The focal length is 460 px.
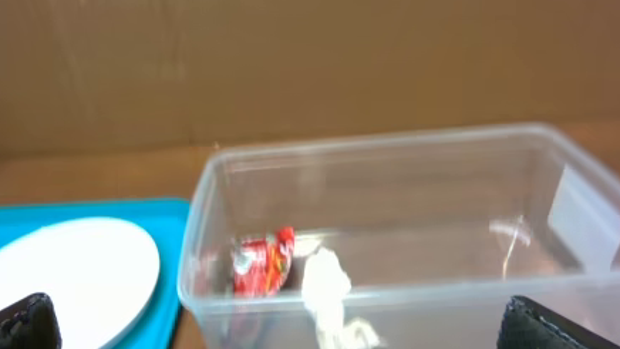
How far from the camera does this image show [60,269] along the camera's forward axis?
442 millimetres

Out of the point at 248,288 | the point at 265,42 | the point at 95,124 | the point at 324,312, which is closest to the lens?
the point at 324,312

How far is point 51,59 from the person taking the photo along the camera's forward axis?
58.6 centimetres

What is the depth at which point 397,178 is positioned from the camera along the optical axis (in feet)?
1.494

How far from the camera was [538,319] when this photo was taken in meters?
0.087

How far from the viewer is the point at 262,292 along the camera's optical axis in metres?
0.394

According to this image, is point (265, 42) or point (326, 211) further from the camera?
point (265, 42)

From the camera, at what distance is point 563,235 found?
0.425m

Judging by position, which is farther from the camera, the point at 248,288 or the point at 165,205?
the point at 165,205

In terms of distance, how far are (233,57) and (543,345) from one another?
22.24 inches

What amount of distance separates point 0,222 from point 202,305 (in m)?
0.378

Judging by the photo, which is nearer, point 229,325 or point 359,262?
point 229,325

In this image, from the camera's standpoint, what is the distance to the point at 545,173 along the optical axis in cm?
44.0

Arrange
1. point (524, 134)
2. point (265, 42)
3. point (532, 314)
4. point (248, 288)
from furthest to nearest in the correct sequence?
point (265, 42) > point (524, 134) > point (248, 288) > point (532, 314)

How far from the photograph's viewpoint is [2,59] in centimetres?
58.2

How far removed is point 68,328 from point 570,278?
1.236 ft

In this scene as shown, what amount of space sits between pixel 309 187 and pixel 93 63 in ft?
1.181

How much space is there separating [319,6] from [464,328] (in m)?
0.412

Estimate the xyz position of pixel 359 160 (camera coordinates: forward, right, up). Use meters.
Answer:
(0.441, 0.046, 0.014)

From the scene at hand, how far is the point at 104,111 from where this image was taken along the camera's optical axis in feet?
2.073

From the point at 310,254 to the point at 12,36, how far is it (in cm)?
48.1

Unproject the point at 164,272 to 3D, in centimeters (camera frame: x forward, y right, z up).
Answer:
(44.1, -14.1, -9.5)

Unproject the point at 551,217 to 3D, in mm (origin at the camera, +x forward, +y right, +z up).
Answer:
(443, 221, -39)
